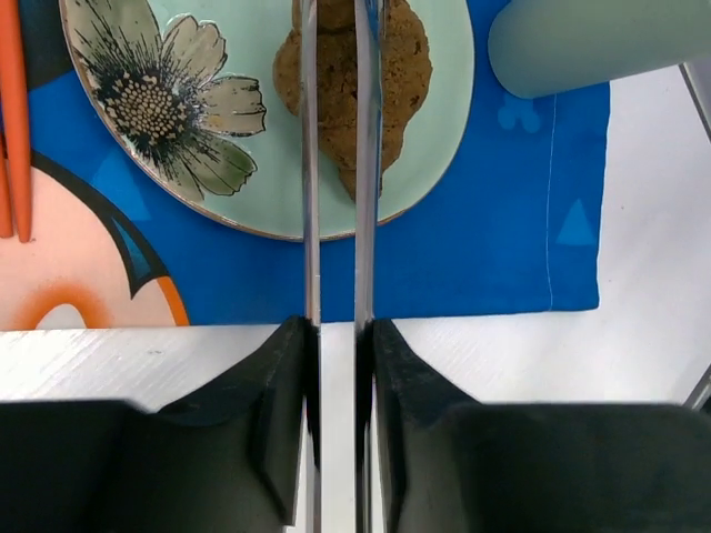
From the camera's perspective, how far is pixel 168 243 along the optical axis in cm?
20.5

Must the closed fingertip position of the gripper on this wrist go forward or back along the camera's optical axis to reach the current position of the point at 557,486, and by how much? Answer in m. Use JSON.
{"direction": "back", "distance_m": 0.107}

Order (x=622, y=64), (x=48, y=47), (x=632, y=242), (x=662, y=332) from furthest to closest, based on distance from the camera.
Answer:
(x=662, y=332), (x=632, y=242), (x=622, y=64), (x=48, y=47)

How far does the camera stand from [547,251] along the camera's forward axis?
29.9 centimetres

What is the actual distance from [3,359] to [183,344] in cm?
7.3

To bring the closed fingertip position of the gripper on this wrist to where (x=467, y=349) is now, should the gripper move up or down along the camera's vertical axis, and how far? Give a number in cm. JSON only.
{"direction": "down", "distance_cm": 3.4}

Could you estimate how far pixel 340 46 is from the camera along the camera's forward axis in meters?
0.169

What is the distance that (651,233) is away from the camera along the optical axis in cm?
35.2

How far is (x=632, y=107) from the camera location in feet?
1.089

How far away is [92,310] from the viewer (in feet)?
0.642

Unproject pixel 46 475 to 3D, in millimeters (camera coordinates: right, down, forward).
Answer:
(-32, 21, 45)

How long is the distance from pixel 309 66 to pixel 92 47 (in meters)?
0.088

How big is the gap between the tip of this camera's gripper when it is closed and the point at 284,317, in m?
0.089

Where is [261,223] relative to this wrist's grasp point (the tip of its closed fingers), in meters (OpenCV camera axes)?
(-0.041, -0.040, 0.058)

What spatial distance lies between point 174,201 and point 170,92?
0.049m

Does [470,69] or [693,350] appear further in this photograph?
[693,350]

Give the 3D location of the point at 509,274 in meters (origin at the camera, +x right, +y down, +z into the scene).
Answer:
(0.100, 0.001, 0.287)

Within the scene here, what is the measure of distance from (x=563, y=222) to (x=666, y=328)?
16.0 cm

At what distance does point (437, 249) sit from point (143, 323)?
0.541 feet

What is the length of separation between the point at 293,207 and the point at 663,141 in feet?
1.045

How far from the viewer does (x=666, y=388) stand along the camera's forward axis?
0.375 meters

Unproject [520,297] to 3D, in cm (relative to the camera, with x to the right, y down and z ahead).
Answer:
(10.9, 1.6, 29.2)

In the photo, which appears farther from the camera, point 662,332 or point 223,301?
point 662,332

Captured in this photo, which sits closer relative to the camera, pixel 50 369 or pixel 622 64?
pixel 50 369

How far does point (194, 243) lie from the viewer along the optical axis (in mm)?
210

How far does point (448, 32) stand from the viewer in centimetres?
24.0

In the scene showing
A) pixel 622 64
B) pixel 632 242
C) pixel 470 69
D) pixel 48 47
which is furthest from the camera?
pixel 632 242
